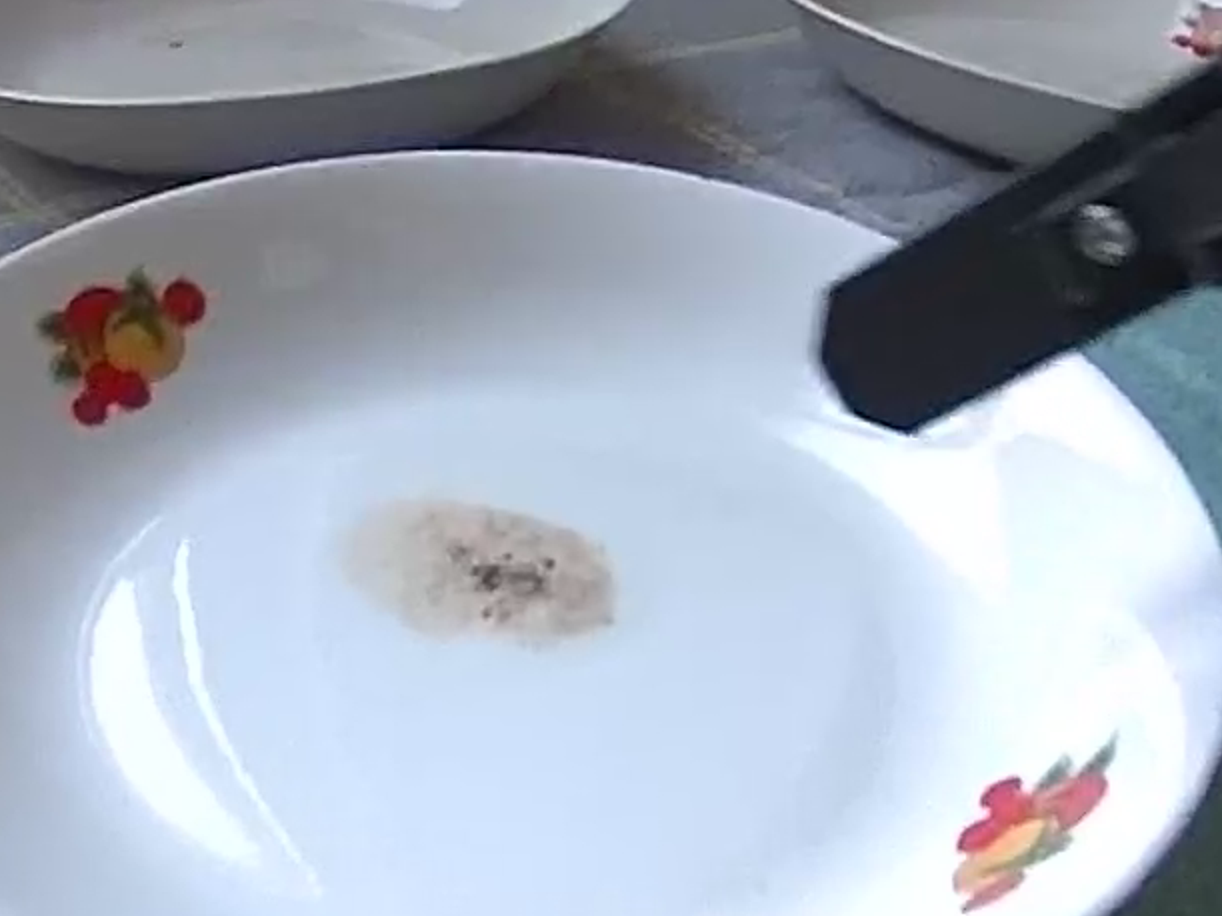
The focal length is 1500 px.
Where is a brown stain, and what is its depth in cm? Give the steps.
Pixel: (497, 617)
Edge pixels: (342, 561), (614, 580)
Apparent size = sqrt((614 - 342)**2 + (580 - 561)**2) = 273 px
Physical size ~ 3.8 cm
Distance = focal length * physical size / apparent size = 1500 * 3.8 / 273 = 20.9 cm
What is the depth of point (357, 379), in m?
0.242
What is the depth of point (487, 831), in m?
0.171
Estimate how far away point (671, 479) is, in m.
0.225
